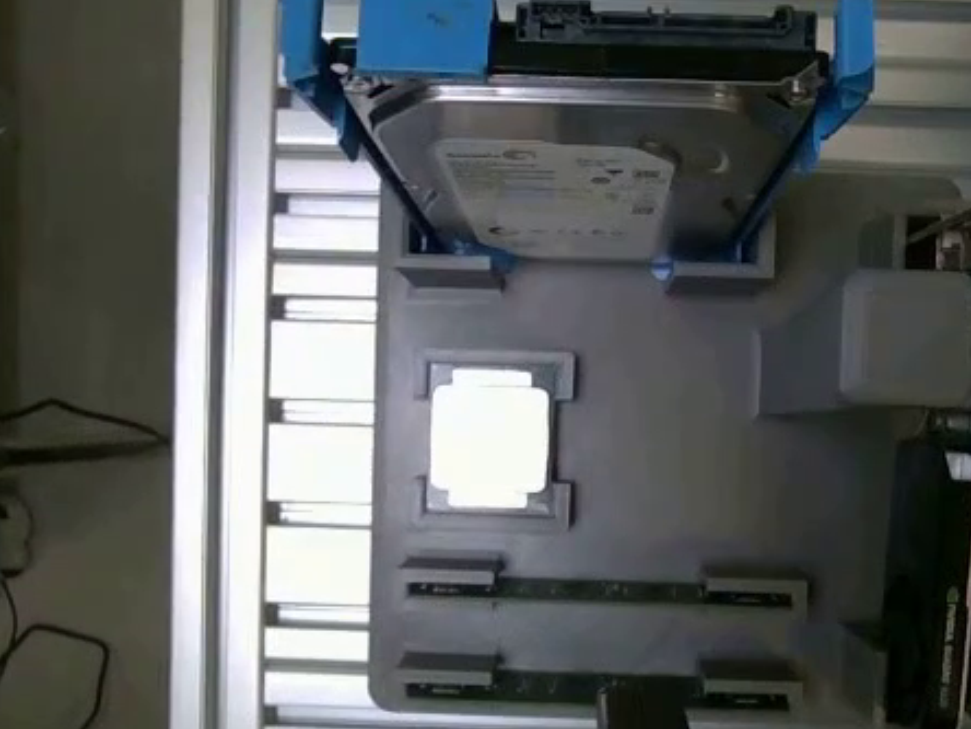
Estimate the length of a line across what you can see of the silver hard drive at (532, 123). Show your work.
Real span ≈ 11.3 cm
Edges: (321, 116), (833, 135)
Apparent span = sqrt((833 - 321)^2 + (135 - 116)^2) = 512 px
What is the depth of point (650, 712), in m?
0.14
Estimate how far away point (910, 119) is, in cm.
32.4
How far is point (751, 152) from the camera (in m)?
0.20
